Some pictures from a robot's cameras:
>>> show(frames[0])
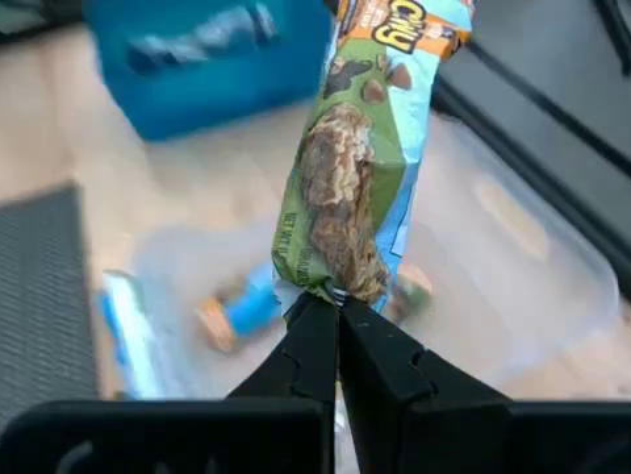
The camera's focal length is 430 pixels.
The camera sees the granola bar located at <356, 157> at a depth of 0.098 m.
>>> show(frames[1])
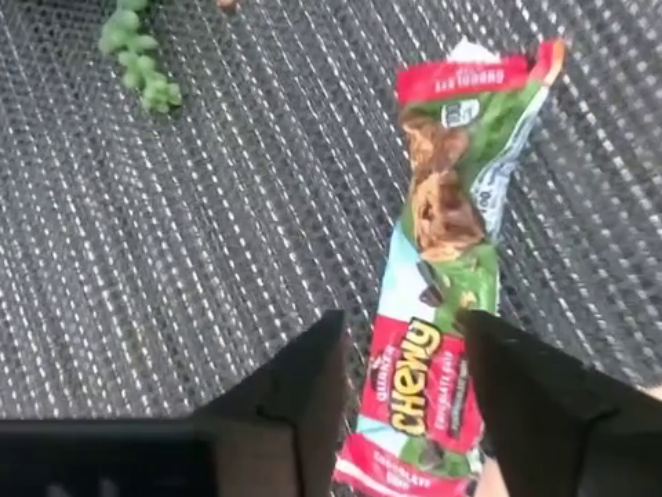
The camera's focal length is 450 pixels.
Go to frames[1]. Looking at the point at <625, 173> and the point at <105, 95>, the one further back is the point at <105, 95>.
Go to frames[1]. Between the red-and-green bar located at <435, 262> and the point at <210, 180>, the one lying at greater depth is the point at <210, 180>.
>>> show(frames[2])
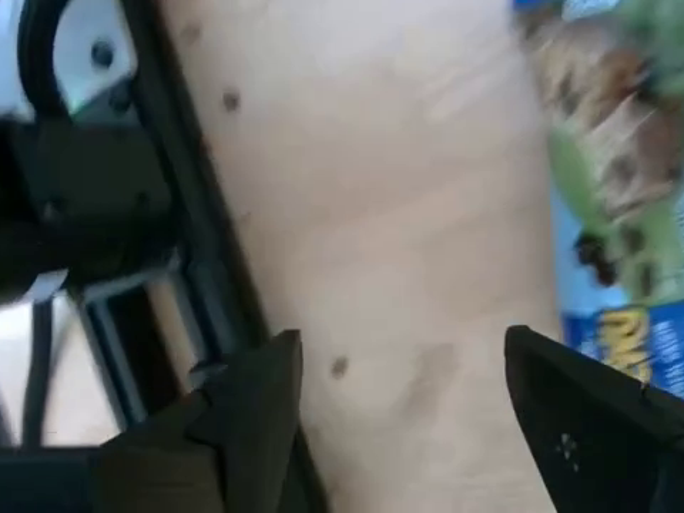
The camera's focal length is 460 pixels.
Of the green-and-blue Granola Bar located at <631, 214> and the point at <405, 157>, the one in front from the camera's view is the green-and-blue Granola Bar located at <631, 214>.
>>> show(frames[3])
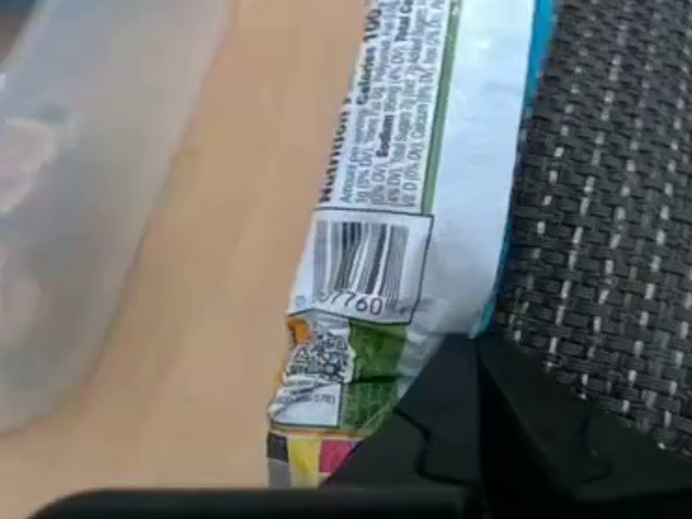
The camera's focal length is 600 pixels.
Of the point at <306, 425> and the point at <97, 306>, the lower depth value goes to the point at <306, 425>.
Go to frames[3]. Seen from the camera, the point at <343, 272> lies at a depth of 0.095 m.
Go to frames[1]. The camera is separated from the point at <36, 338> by 0.174 m.
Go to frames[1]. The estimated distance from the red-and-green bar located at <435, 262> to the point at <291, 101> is 0.080 m.
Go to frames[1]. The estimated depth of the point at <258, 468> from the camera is 0.045 m.
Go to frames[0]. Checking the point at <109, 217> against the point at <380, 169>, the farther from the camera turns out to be the point at <109, 217>.
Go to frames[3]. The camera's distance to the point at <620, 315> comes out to 0.097 m.
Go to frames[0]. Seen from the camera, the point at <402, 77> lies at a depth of 0.108 m.
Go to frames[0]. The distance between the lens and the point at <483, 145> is 0.351 m.
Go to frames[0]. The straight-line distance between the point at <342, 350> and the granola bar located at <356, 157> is 0.043 m.
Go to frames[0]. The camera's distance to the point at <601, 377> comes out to 0.248 m.
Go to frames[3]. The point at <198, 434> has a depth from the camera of 0.104 m.
